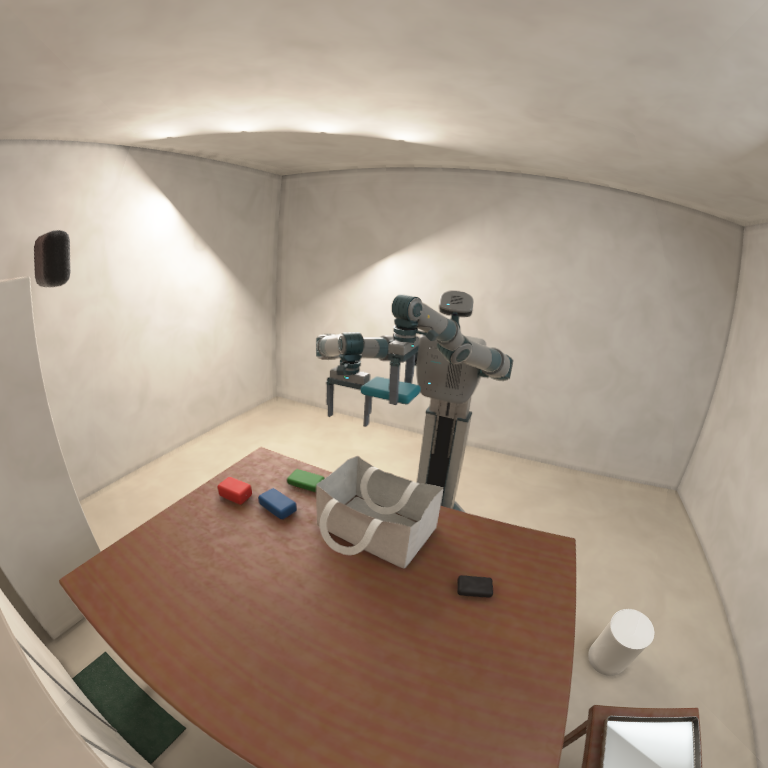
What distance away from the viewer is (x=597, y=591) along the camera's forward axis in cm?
178.7

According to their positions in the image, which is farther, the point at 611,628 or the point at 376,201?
the point at 376,201

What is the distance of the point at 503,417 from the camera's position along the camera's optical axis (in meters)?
3.334

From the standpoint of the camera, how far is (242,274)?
338.9cm

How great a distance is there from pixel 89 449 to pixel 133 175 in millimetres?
2071

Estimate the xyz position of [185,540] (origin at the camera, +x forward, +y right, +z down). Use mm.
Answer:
(1143, -730, 576)

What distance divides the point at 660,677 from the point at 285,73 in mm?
3497

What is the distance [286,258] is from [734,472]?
4640mm

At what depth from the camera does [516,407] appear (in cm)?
325.6

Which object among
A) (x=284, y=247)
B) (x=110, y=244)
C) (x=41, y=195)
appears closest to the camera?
(x=41, y=195)

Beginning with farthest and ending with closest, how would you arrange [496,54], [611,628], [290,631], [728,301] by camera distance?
[728,301] > [611,628] > [496,54] > [290,631]

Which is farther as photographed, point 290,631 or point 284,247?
point 284,247

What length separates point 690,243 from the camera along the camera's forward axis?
2.191 meters

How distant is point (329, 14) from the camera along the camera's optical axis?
768 millimetres

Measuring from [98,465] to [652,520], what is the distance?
14.785 ft

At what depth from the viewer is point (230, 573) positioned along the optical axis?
3.430ft

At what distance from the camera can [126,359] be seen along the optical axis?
7.792 ft

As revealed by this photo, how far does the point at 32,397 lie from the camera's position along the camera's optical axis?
3.363 feet

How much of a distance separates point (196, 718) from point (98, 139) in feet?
9.872

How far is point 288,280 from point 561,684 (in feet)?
13.122

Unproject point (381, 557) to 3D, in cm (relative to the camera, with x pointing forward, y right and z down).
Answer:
(119.7, -0.9, 60.6)

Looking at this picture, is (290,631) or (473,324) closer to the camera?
(290,631)

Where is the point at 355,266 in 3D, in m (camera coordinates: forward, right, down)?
(3.484, -0.278, -1.147)
